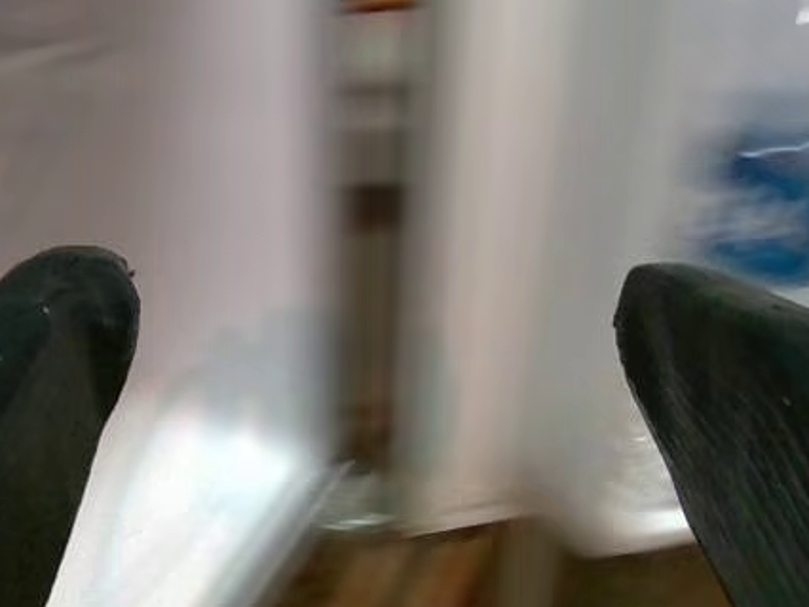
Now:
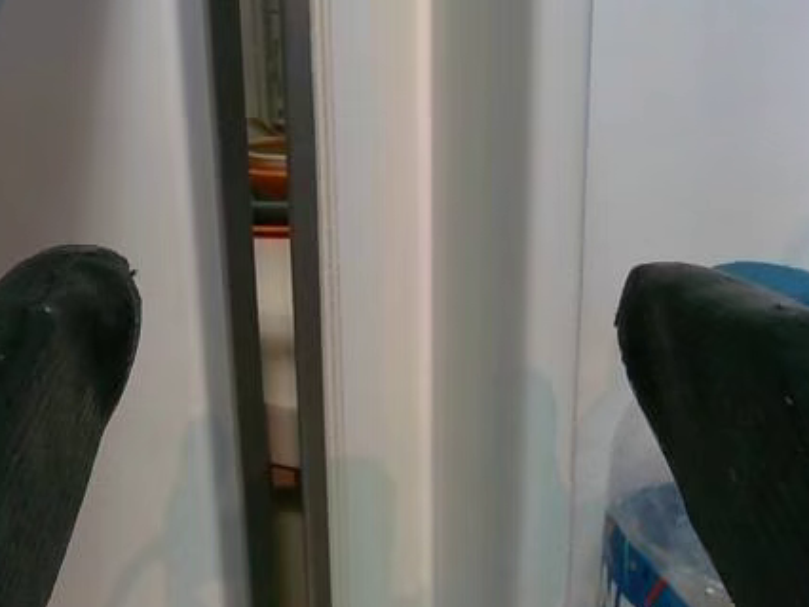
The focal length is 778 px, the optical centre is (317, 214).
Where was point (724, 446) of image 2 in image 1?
on the gripper
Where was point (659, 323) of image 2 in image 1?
on the gripper
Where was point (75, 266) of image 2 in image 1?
on the gripper
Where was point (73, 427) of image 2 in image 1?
on the gripper
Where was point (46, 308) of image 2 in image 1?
on the gripper
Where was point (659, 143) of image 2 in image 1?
out of view
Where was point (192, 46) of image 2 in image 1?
out of view
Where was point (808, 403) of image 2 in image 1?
on the gripper
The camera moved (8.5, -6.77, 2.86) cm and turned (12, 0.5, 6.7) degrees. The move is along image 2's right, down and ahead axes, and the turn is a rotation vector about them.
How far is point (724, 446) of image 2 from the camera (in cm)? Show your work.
Same point in image 1: it moves with the camera, so can't triangulate
Depth ≈ 7.6 cm
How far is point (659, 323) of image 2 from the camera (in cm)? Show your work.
Same point in image 1: it moves with the camera, so can't triangulate
Depth ≈ 9.1 cm
